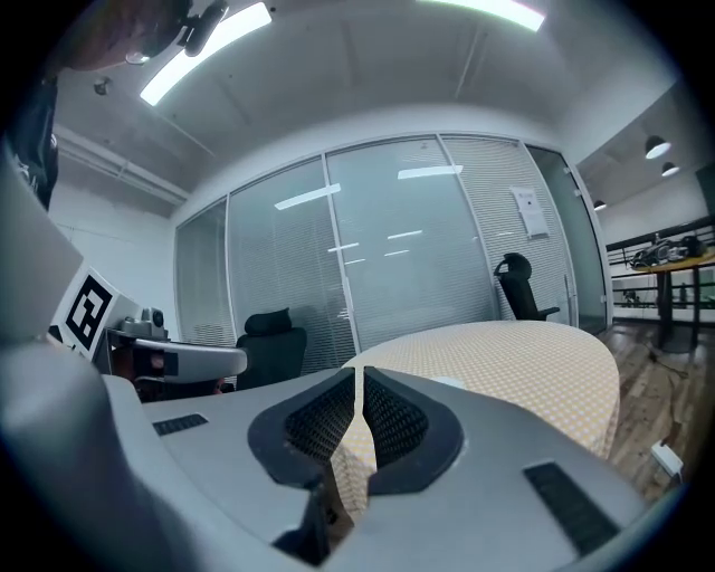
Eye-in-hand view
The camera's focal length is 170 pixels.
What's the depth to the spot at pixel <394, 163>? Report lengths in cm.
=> It's about 122.8 centimeters away.
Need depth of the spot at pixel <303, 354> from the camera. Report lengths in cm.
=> 92.4 centimeters from the camera.
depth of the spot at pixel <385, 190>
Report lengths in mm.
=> Maybe 1222 millimeters.
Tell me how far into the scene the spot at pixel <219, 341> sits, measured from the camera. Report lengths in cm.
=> Approximately 131.9 centimeters.
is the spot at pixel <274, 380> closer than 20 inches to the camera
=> no
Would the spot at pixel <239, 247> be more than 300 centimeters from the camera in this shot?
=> no
